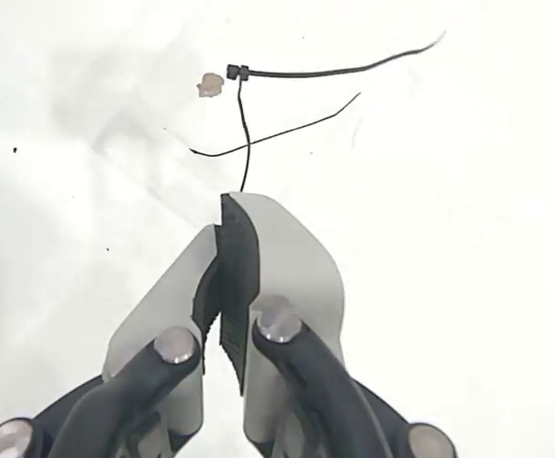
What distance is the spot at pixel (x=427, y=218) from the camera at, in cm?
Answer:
27.0 centimeters
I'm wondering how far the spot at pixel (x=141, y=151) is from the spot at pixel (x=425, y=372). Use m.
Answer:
0.219 meters
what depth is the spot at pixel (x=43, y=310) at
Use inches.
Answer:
8.2 inches
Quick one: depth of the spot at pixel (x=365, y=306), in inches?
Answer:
10.5 inches
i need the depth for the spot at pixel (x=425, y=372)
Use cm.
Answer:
28.8 centimeters
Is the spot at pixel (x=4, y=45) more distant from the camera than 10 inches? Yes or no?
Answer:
no
